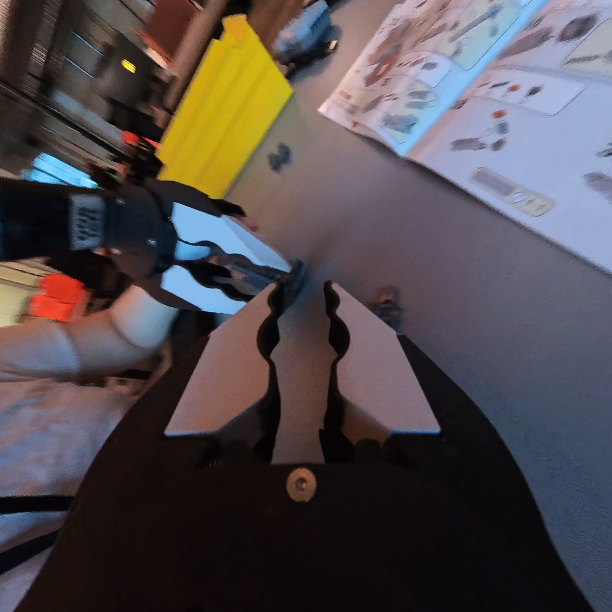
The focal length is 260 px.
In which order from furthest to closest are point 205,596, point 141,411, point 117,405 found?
point 117,405
point 141,411
point 205,596

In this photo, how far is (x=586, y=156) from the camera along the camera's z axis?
12.3 centimetres

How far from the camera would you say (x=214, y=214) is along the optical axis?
0.590 ft

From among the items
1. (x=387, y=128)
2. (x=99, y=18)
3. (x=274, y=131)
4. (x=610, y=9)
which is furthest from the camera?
(x=99, y=18)

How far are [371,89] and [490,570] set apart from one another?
0.336 metres

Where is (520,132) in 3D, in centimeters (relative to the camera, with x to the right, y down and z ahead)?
(12.1, -9.8, 14.5)

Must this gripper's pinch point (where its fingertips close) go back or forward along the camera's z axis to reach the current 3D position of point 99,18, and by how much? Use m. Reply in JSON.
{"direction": "forward", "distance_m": 4.305}

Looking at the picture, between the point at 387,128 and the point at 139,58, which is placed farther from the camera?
the point at 139,58

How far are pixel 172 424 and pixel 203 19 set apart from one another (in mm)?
1889

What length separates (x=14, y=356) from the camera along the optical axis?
1.052 feet

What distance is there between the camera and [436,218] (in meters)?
0.169

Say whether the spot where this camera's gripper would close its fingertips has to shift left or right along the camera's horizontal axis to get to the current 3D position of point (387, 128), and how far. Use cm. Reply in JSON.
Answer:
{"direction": "right", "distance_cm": 6.6}

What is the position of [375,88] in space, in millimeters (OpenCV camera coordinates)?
(66, -208, 245)

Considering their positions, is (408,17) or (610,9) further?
(408,17)

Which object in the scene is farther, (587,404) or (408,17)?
(408,17)

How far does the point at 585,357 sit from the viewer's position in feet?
0.342

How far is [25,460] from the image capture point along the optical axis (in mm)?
253

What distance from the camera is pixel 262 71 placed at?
371 millimetres

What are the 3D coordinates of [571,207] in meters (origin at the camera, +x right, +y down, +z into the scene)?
(0.126, -0.047, 0.122)

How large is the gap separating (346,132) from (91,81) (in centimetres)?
729.8

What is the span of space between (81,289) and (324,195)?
316.9 cm

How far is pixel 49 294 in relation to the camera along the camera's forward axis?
235.2 centimetres

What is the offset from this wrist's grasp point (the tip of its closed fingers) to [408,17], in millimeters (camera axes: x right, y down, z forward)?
(104, -273, 102)

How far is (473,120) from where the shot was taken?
0.541 feet

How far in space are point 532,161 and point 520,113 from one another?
0.035 meters

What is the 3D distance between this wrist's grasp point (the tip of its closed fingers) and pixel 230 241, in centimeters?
6.6

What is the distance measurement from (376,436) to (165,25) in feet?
9.707
